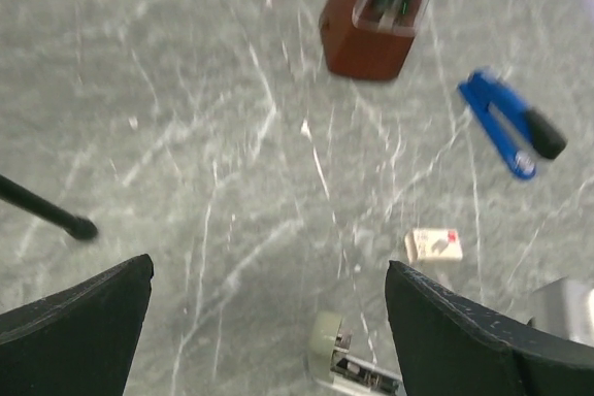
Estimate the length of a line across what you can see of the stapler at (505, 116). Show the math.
Real span ≈ 13.2 cm
Opposite edges: (471, 76), (539, 156)
Span in pixels = √((539 - 471)² + (156 - 76)²) = 105 px
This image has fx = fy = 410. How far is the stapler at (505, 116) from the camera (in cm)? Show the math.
Distance = focal length × real span / span in pixels = 410 × 13.2 / 105 = 51.5 cm
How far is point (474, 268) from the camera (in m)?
0.426
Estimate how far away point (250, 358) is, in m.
0.331
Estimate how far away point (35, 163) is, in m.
0.349
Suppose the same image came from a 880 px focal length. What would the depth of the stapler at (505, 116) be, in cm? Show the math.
Distance = focal length × real span / span in pixels = 880 × 13.2 / 105 = 110.6 cm
